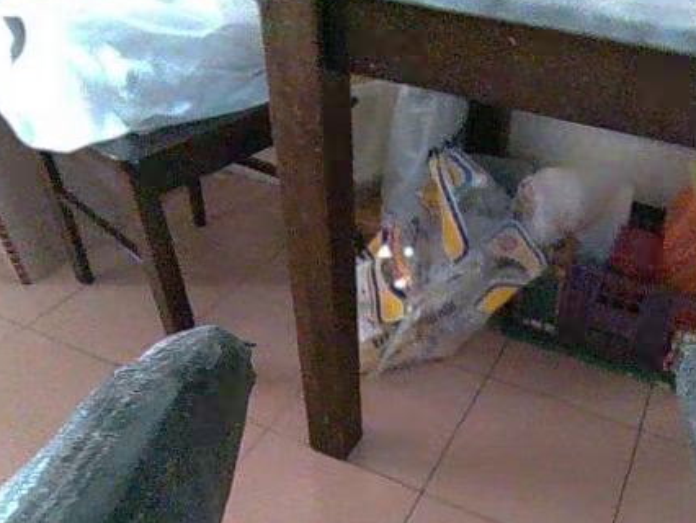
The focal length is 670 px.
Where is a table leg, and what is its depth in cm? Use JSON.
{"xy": [309, 90], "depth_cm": 62.2}
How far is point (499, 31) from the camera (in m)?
0.522
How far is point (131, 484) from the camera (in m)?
0.065
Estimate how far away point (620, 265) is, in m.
1.091
